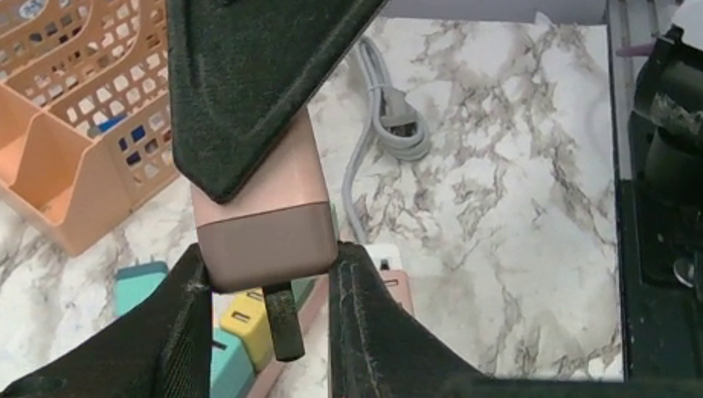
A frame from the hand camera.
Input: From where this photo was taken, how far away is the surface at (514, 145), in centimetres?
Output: Roughly 61.7 cm
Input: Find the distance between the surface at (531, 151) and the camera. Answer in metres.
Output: Roughly 0.610 m
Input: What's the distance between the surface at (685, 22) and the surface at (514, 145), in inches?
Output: Roughly 7.7 in
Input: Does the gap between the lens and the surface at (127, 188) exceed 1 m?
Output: No
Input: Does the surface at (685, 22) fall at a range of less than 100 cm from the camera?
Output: Yes
